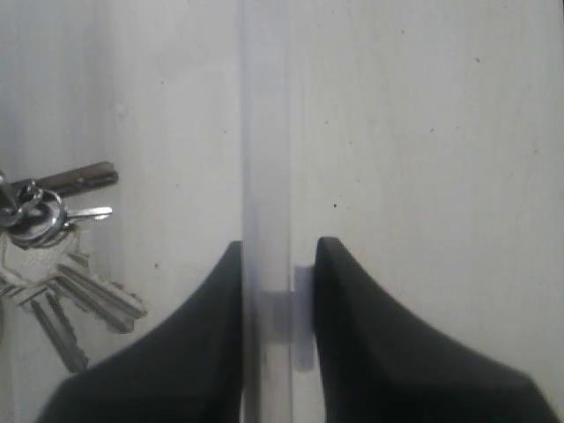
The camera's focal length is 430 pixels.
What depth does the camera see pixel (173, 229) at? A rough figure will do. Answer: Depth: 23 cm.
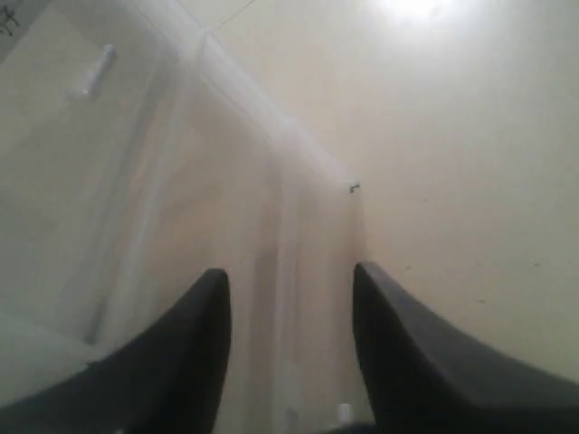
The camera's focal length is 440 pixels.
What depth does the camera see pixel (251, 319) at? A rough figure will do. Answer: Depth: 30 cm.
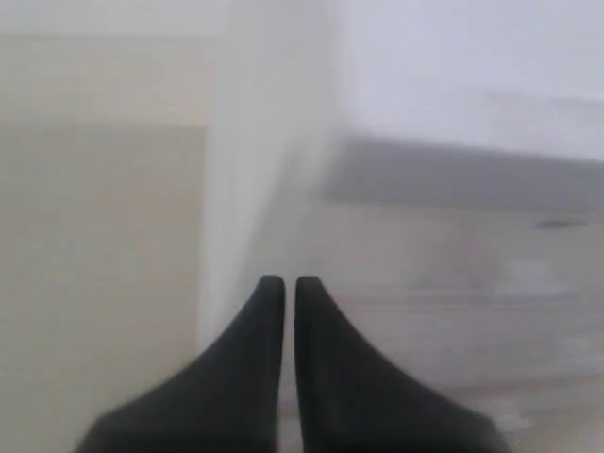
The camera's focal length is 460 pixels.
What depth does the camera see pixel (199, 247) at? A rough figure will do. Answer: Depth: 35 cm.
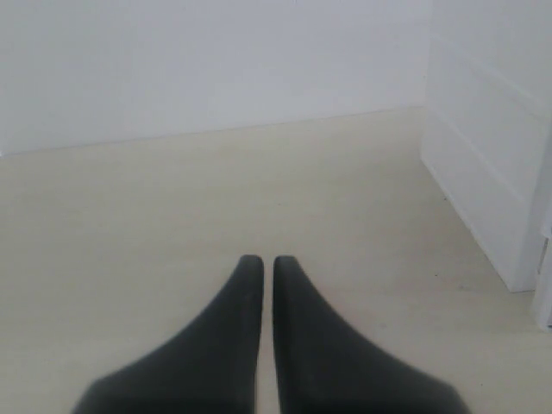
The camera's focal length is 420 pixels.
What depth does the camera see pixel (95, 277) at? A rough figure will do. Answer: Depth: 41 cm.
